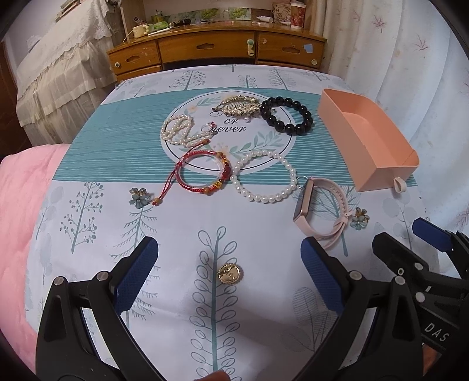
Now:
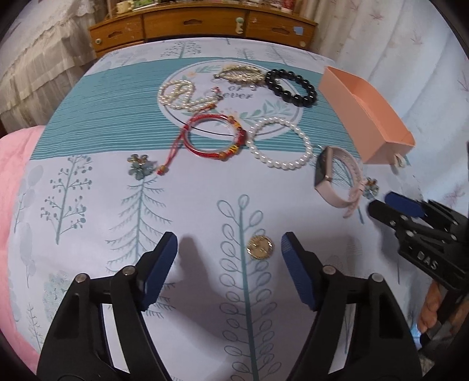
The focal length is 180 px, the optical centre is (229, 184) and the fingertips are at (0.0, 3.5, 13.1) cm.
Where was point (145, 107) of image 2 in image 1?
[149, 142]
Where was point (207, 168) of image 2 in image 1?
[193, 201]
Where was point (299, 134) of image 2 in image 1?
[286, 166]
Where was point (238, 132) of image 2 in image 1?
[223, 168]
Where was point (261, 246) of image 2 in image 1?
[230, 273]
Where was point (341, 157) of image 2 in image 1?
[329, 188]
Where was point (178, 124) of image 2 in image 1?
[174, 160]
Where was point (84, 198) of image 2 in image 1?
[96, 219]
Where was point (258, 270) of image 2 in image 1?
[226, 293]
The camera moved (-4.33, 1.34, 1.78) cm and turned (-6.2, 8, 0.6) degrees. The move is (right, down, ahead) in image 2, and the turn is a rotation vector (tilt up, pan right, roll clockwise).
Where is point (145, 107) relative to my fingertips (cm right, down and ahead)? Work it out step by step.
Match in image 1: (149, 142)
Lens distortion: too large to triangulate
Depth ≈ 19.8 cm
Right of the camera ≈ -10.9 cm
Down from the camera ≈ -9.9 cm
Offset = (right, down, depth) - fingertips = (-10.9, -9.9, 19.8) - (0.0, 3.5, 13.1) = (-10.9, -13.4, 6.7) cm
Between the fingers? no
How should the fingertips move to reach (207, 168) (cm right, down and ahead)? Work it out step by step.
Match in image 1: (193, 201)
Lens distortion: small
Without the rotation = (193, 201) rotated by (6.2, -8, -0.6) degrees = (166, 182)
Parallax in x = 166 - 207 = -41 px
Pixels from centre = 166 - 229 = -63 px
Depth = (focal length · move right - pixels from centre · move ahead) / parallax = (180 · (-4.33) - (-63) · 1.78) / (-41) = (-779.4 - (-112.14)) / (-41) = -667.26 / (-41) = 16.3 cm
Right of the camera = (x - centre x) · depth / focal length = (207 - 229) · 16.3 / 180 = -2.0 cm
Down from the camera = (y - centre y) · depth / focal length = (168 - 184) · 16.3 / 180 = -1.4 cm
Offset = (right, down, depth) - fingertips = (-2.0, -1.4, 16.3) - (0.0, 3.5, 13.1) = (-2.0, -4.9, 3.2) cm
Between the fingers? no
